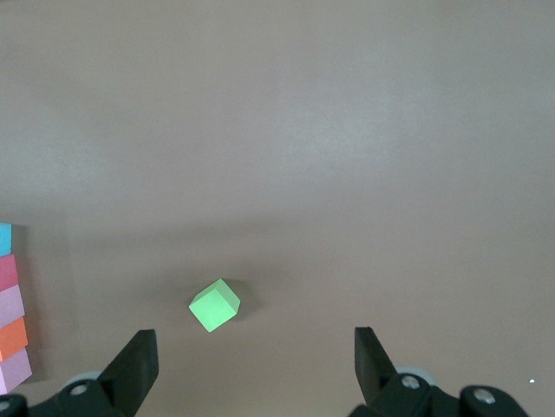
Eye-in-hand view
Operator: Check whether the green cube at pixel (214, 305) sits less than 8 in away from the jaw tips. True or false?
Robot: False.
